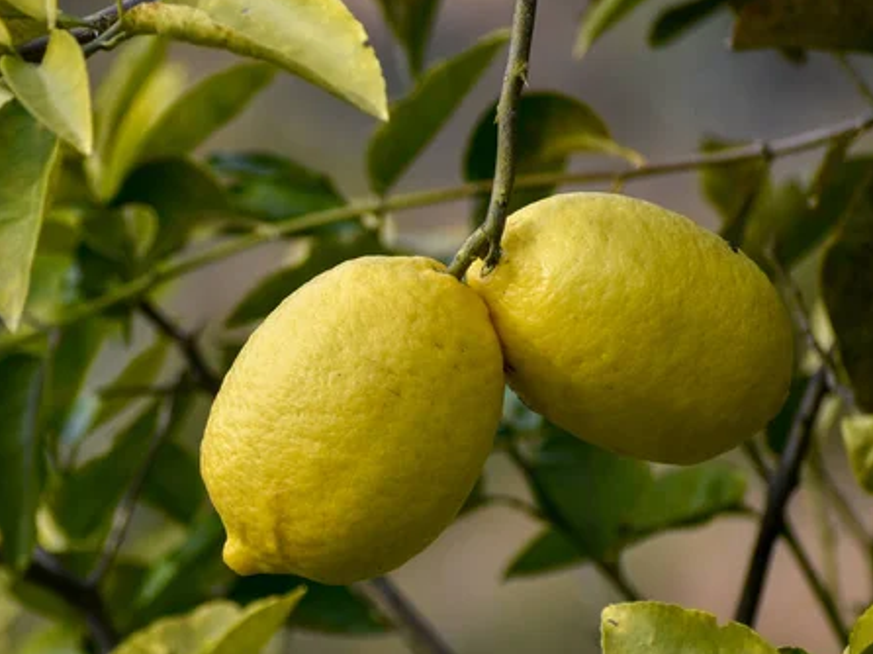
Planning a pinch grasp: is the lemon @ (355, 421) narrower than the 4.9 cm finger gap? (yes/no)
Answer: No
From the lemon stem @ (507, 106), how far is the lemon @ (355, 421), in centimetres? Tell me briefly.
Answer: It comes to 8.4 cm.
